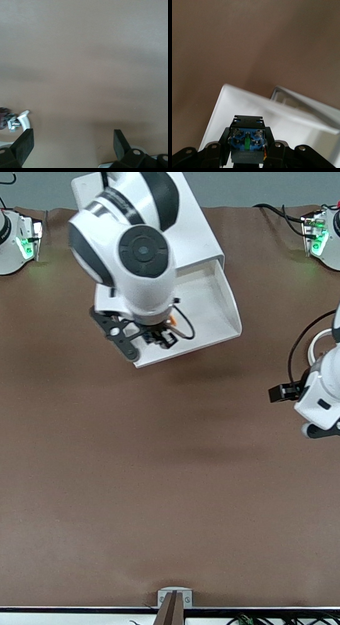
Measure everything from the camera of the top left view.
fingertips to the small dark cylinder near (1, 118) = 12 in
